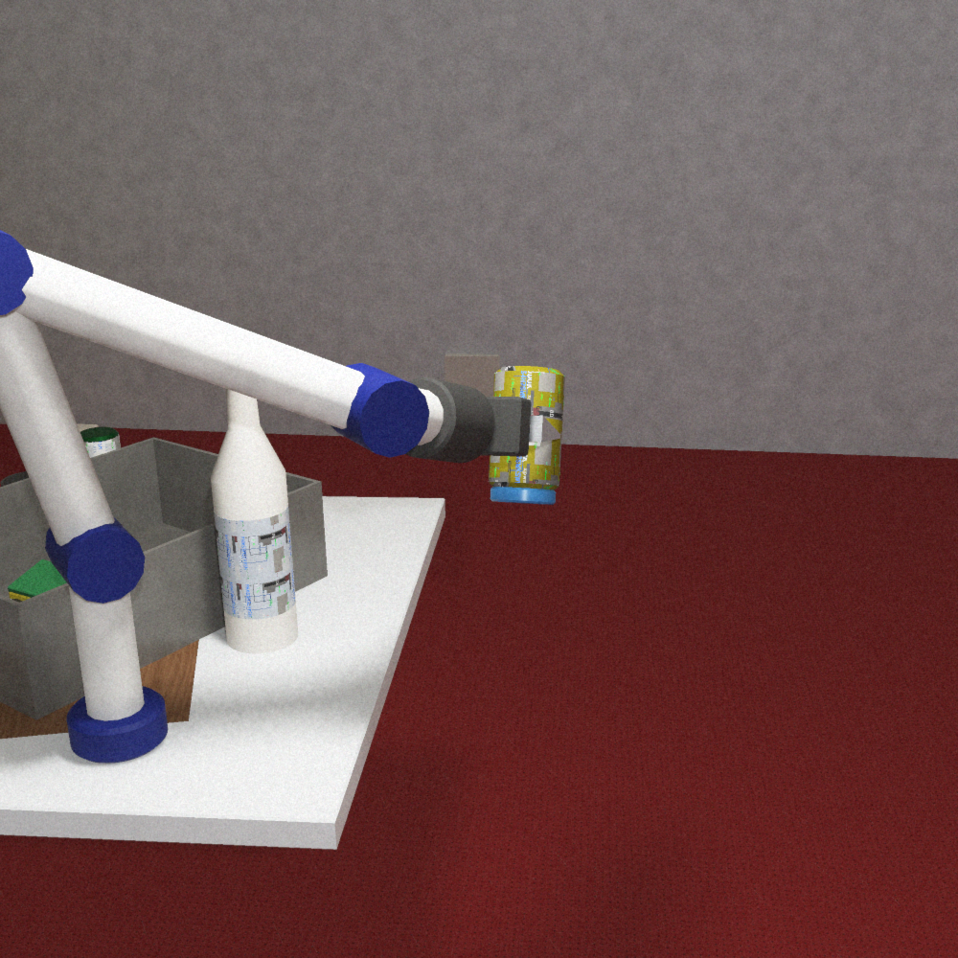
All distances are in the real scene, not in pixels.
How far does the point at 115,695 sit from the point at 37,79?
3.903 meters

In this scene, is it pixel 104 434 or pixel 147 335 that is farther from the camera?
pixel 104 434

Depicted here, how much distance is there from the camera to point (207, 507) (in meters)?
1.564

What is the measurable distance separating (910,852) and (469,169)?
2778mm

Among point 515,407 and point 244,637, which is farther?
point 244,637

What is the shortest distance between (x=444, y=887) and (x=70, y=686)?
1.181 metres

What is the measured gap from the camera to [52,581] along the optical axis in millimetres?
1297

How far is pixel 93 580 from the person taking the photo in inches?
40.95

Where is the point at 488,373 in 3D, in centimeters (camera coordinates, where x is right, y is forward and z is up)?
(3.3, 447.5, 38.5)

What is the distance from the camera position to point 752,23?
12.927 feet

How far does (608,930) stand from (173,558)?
1.189m

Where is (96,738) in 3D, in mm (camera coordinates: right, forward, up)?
(-337, 1086, -228)

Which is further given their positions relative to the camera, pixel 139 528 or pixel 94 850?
pixel 94 850

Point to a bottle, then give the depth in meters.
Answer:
[253,535], 1.244 meters

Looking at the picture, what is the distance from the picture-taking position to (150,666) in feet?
4.156

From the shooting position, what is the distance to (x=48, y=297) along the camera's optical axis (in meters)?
0.949

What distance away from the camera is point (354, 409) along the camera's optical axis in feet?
3.350

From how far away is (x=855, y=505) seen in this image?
390.1cm
